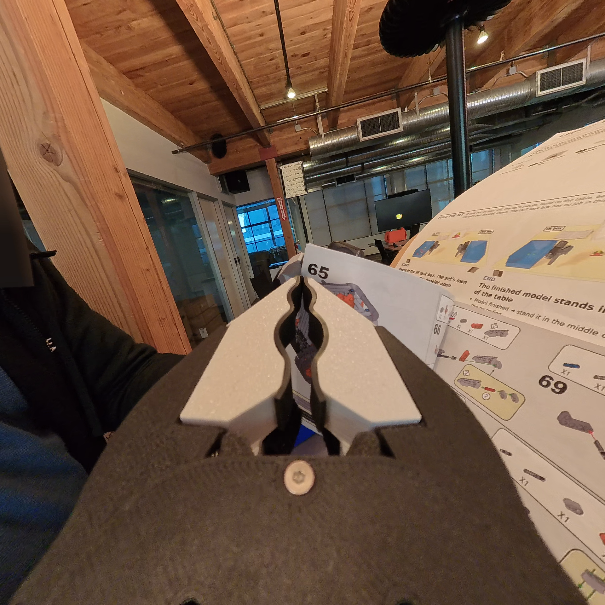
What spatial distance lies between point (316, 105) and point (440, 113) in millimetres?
2018

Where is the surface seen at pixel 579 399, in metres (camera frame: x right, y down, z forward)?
(0.141, 0.049, 0.129)

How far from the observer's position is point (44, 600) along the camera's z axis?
39mm

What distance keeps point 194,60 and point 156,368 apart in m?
3.80

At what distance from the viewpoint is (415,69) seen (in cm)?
363.8

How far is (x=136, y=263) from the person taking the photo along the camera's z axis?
69.0 cm

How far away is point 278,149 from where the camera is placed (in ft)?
15.80

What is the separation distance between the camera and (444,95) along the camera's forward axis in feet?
14.07

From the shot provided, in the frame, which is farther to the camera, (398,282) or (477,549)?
(398,282)

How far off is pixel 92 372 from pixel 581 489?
46.2 cm

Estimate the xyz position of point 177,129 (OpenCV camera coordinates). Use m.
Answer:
(-1.872, -2.589, 3.802)

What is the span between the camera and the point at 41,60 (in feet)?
1.75

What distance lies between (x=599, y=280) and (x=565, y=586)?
0.590 feet

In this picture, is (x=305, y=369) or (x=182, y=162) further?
(x=182, y=162)

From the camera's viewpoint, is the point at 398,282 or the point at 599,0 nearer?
the point at 398,282

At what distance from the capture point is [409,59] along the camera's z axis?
3.61m

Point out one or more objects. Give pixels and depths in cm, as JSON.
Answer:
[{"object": "black pole", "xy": [458, 114], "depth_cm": 79.4}, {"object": "booklet", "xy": [376, 294], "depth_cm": 15.7}, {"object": "dark jacket", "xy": [65, 343], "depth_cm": 31.7}, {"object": "larger curved instruction sheet", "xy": [540, 262], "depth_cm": 18.4}]

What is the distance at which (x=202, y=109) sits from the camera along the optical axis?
12.316 feet
